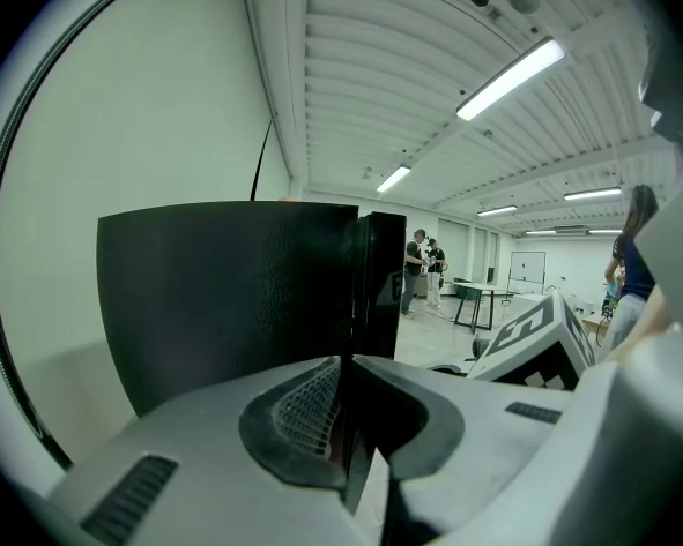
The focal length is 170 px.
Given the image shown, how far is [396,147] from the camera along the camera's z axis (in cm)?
241.7

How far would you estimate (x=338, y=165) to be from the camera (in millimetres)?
3255

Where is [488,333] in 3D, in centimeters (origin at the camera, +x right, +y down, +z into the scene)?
(231.8, 96.5, 218.2)

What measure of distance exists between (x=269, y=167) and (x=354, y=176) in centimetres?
233.7

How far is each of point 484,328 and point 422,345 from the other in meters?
1.41

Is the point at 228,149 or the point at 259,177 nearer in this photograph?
the point at 228,149

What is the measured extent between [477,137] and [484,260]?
3973mm

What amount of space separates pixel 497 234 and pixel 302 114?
6142mm

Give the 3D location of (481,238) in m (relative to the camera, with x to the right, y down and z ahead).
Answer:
(4.253, -1.063, 4.389)

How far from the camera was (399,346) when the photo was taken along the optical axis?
6.451ft

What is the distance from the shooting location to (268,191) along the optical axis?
198.9cm

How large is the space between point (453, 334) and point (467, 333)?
0.878 feet

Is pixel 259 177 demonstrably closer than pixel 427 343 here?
Yes

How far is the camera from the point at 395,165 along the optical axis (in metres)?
3.00

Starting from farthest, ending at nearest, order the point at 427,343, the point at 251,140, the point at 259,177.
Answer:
the point at 427,343, the point at 259,177, the point at 251,140

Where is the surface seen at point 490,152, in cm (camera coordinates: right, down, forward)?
(234.1, -191.9, 189.5)

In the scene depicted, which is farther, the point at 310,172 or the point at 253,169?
the point at 310,172

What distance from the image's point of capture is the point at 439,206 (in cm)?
435.2

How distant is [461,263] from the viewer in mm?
4619

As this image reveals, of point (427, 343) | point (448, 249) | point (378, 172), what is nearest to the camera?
point (427, 343)

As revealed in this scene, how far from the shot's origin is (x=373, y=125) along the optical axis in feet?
6.48

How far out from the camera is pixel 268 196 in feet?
6.65

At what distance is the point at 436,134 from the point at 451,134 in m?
0.36
